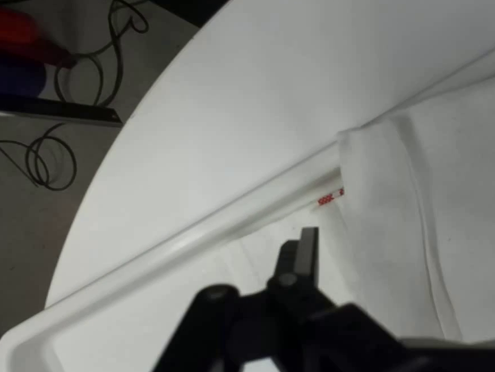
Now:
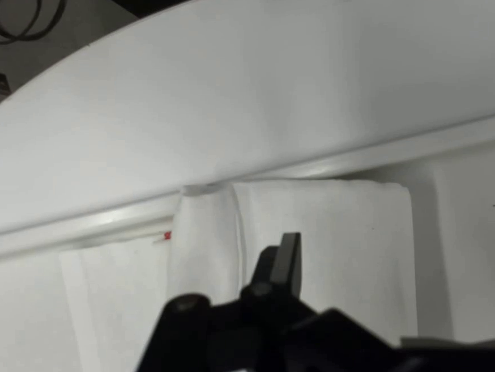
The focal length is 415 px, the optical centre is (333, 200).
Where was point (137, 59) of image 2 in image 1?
[244, 31]
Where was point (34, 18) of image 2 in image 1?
[101, 86]
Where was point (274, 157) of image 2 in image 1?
[415, 82]
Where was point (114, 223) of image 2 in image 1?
[268, 200]
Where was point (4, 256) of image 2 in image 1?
[170, 265]
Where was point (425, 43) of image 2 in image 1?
out of view
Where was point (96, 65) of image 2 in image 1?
[205, 52]
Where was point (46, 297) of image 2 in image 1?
hidden
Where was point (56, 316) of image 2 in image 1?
hidden
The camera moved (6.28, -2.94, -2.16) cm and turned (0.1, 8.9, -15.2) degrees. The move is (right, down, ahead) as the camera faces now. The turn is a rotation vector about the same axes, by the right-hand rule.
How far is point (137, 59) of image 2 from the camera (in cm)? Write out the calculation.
Same point in image 1: (244, 31)
Lens distortion: small
Corrected for the turn = (244, 31) rotated by (-0.1, -8.9, 15.2) degrees = (225, -1)
Parallax in x = 225 - 137 = 88 px
Pixels from centre = 225 - 333 = -108 px
Depth = (focal length * move right - pixels from centre * move ahead) / parallax = (415 * 6.28 - (-108) * (-2.16)) / 88 = (2606.2 - 233.28) / 88 = 2372.92 / 88 = 27.0 cm
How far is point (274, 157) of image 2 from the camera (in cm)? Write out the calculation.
Same point in image 1: (415, 82)
Lens distortion: small
Corrected for the turn = (415, 82) rotated by (-0.1, -8.9, 15.2) degrees = (377, 102)
Parallax in x = 377 - 274 = 103 px
Pixels from centre = 377 - 333 = 44 px
Depth = (focal length * move right - pixels from centre * move ahead) / parallax = (415 * 6.28 - 44 * (-2.16)) / 103 = (2606.2 - (-95.04)) / 103 = 2701.24 / 103 = 26.2 cm
